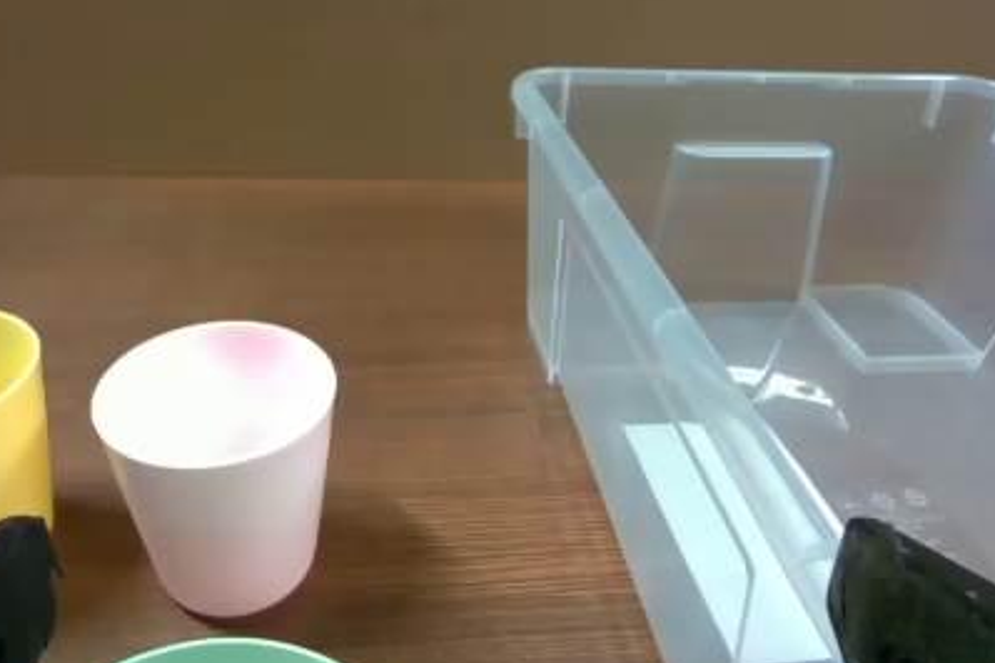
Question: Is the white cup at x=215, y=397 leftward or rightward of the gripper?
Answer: Left, as far as I can tell.

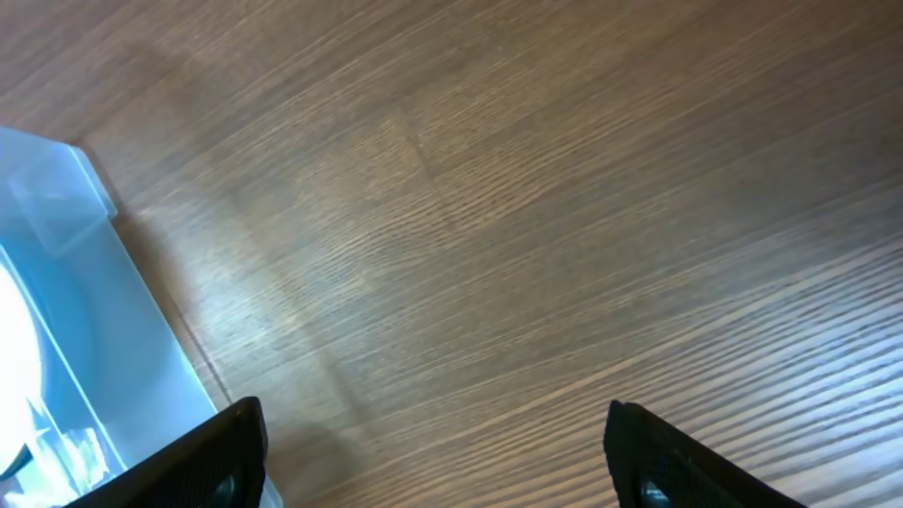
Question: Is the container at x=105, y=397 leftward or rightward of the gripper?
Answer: Left, as far as I can tell.

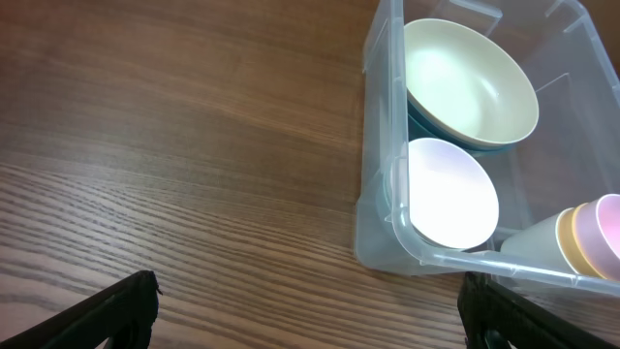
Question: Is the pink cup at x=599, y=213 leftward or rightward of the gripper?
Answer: Right, as far as I can tell.

